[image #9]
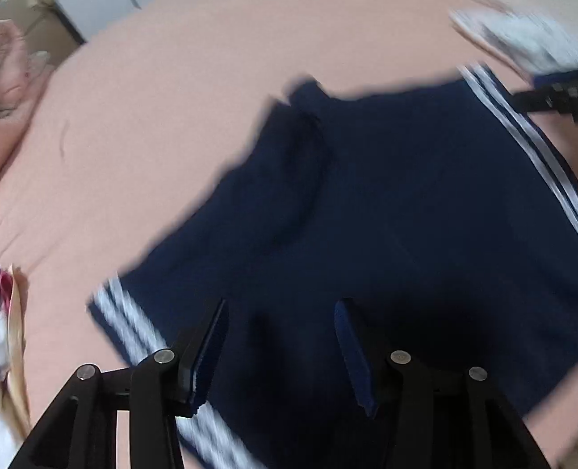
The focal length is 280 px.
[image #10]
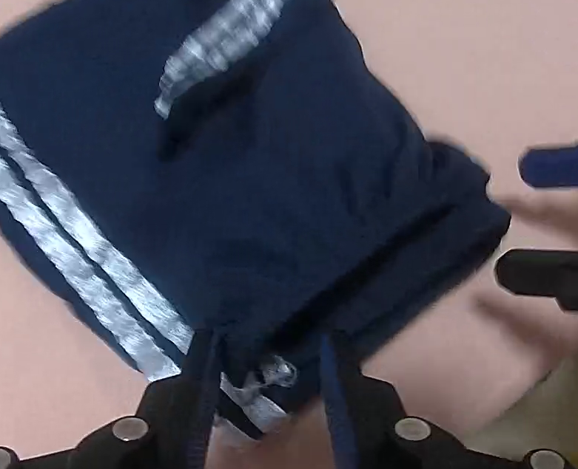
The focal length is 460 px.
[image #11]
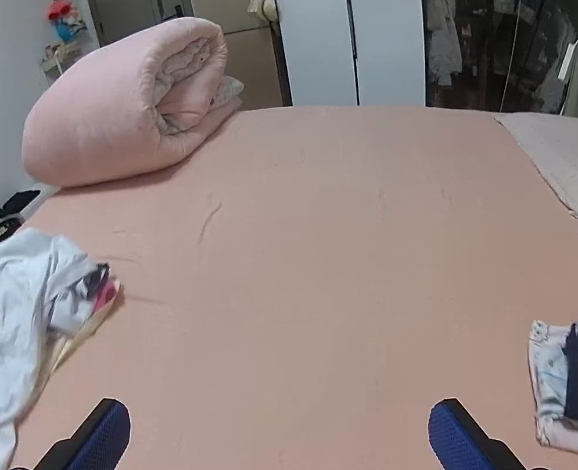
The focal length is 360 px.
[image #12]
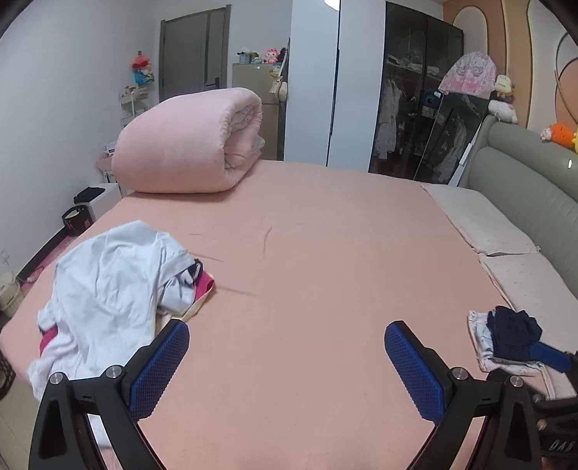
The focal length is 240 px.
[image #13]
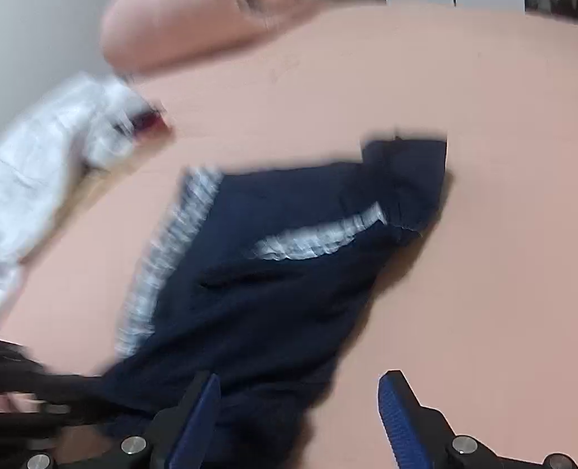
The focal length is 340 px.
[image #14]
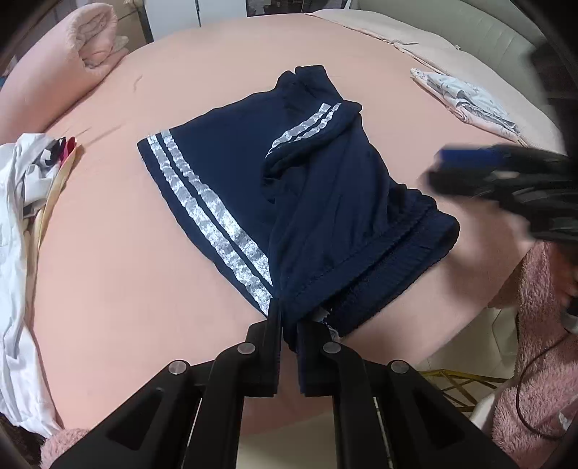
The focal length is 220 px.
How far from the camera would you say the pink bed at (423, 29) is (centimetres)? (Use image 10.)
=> 21.7
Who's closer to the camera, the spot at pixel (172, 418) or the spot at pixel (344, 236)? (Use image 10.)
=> spot at pixel (172, 418)
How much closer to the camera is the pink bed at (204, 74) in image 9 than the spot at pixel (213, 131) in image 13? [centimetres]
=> 24.8
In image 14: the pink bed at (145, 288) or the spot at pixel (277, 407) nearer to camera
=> spot at pixel (277, 407)
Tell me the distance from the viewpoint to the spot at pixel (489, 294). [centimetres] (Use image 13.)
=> 19.8
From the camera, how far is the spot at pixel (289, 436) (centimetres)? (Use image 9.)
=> 10.7
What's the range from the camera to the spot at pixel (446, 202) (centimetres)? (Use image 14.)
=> 15.3
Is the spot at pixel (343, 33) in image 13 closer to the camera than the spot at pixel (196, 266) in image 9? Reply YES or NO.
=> NO
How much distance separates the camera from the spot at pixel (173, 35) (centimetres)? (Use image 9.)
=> 31.0
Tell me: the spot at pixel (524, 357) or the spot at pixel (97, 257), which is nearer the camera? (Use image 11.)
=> spot at pixel (524, 357)
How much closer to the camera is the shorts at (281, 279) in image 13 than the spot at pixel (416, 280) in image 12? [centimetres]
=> 39.9
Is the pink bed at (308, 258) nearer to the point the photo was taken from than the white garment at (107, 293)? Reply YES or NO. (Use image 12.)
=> NO
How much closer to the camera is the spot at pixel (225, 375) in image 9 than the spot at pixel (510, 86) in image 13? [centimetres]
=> 24.9
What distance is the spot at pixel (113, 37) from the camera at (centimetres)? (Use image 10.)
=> 19.4
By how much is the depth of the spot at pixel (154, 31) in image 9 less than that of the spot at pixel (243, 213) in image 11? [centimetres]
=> 35.7
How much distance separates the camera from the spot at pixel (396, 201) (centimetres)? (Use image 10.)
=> 15.7
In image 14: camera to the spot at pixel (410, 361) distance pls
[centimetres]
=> 10.6
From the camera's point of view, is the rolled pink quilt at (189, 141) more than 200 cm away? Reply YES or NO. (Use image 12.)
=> NO
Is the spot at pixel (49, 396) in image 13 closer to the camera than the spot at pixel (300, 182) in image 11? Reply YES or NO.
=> YES
